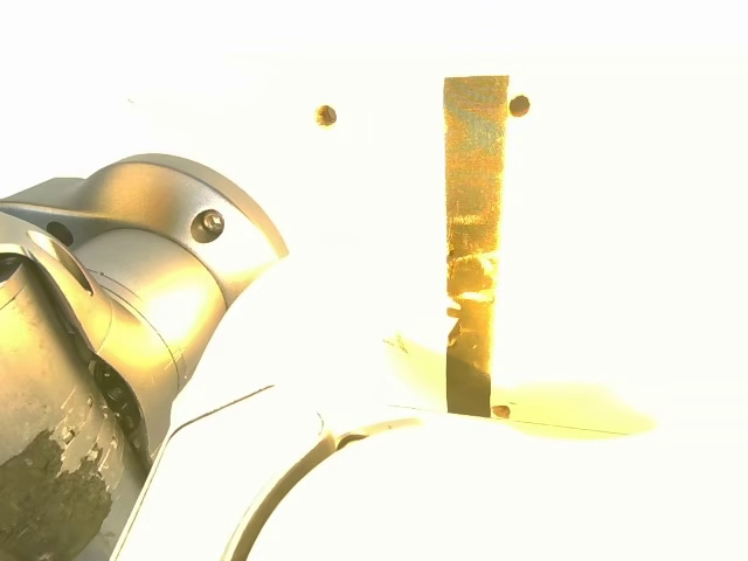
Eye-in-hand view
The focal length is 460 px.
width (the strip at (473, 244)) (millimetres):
19
